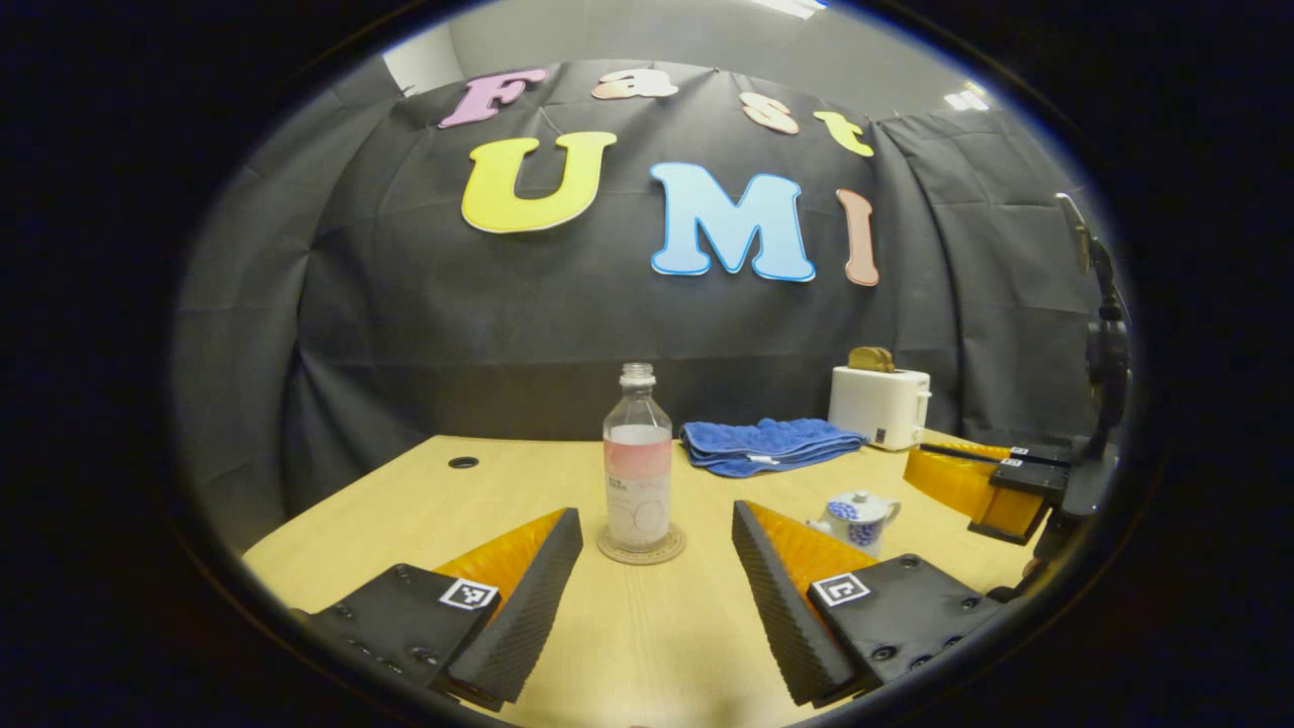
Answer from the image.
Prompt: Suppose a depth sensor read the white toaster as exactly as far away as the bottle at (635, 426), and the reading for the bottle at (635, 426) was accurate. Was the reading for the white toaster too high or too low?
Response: too low

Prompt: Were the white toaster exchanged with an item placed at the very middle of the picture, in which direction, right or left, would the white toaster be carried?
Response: left

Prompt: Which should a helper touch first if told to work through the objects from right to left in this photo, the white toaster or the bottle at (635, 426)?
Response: the white toaster

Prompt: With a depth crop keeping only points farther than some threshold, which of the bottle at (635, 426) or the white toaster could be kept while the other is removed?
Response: the white toaster

